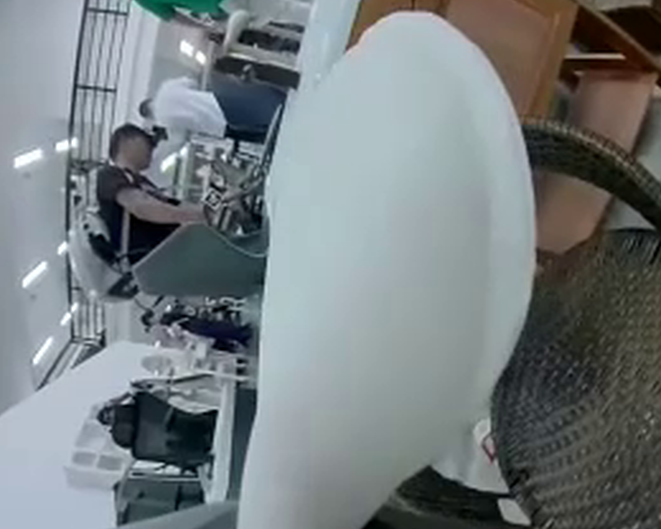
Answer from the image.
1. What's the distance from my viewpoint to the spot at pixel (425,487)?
around 51.9cm
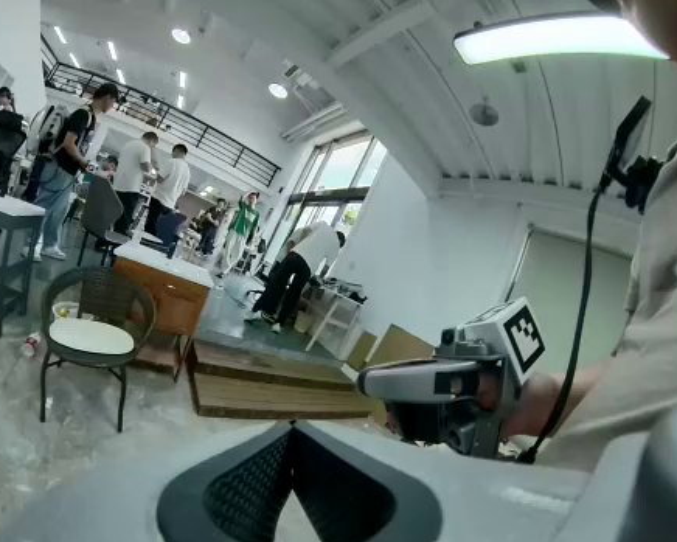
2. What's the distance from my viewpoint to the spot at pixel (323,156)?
around 657.9cm
